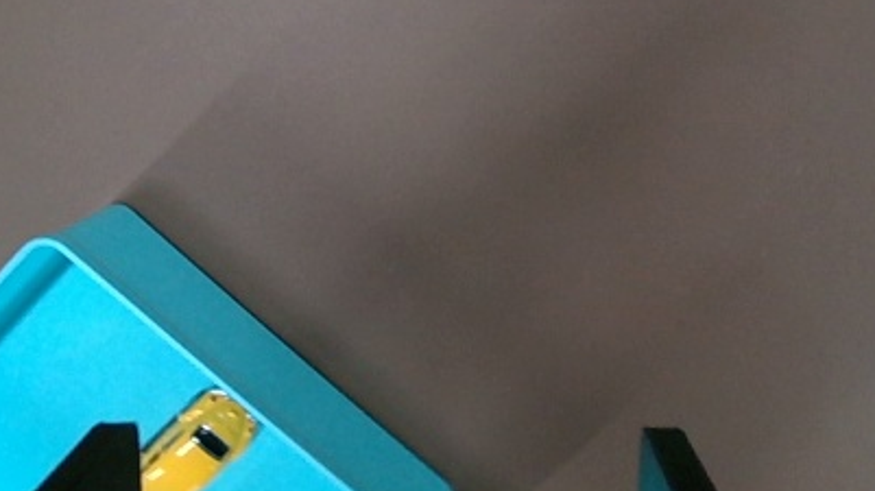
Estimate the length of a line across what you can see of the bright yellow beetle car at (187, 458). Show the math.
Real size ≈ 4.5 cm
Opposite edges: (161, 432), (210, 481)
Size in the image = √((210 − 161)² + (481 − 432)²) = 69 px
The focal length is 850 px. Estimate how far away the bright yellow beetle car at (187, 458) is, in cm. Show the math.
Distance from the camera = focal length × real size ÷ size in the image = 850 × 4.5 ÷ 69 = 55.4 cm
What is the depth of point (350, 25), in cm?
50.8
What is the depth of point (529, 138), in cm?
52.4
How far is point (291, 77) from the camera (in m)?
0.51
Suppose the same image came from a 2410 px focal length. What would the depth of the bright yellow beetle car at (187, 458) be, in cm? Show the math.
Distance from the camera = focal length × real size ÷ size in the image = 2410 × 4.5 ÷ 69 = 157.2 cm
